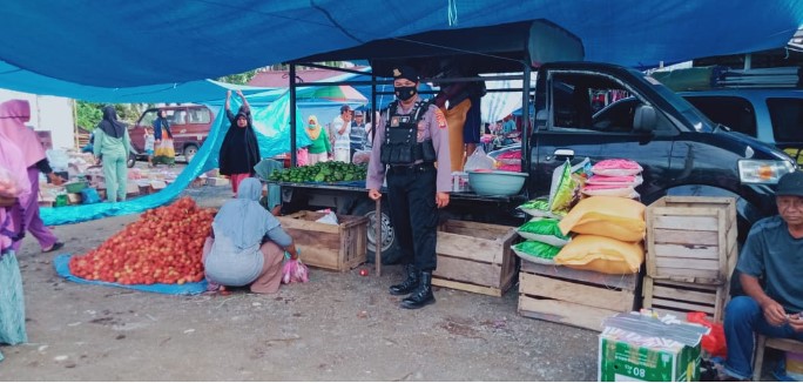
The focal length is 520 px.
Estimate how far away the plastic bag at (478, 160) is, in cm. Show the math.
Edge pixels: (463, 166), (496, 166)
Actual span ≈ 34.5 cm
Span in the image = 496 - 463 = 33 px
Distance from the camera = focal length × actual span / span in the image = 520 × 34.5 / 33 = 543.6 cm
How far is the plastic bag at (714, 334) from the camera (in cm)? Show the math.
Edge pixels: (698, 311), (723, 357)
Actual span ≈ 35.1 cm
Span in the image = √((723 - 698)² + (357 - 311)²) = 52 px
Distance from the camera = focal length × actual span / span in the image = 520 × 35.1 / 52 = 351.0 cm
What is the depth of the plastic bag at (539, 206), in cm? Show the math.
Edge pixels: (517, 207), (561, 216)
Actual span ≈ 38.5 cm
Span in the image = √((561 - 517)² + (216 - 207)²) = 45 px
Distance from the camera = focal length × actual span / span in the image = 520 × 38.5 / 45 = 444.9 cm
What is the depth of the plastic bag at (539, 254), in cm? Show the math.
Edge pixels: (512, 245), (554, 257)
Actual span ≈ 36.8 cm
Span in the image = √((554 - 512)² + (257 - 245)²) = 44 px
Distance from the camera = focal length × actual span / span in the image = 520 × 36.8 / 44 = 434.9 cm
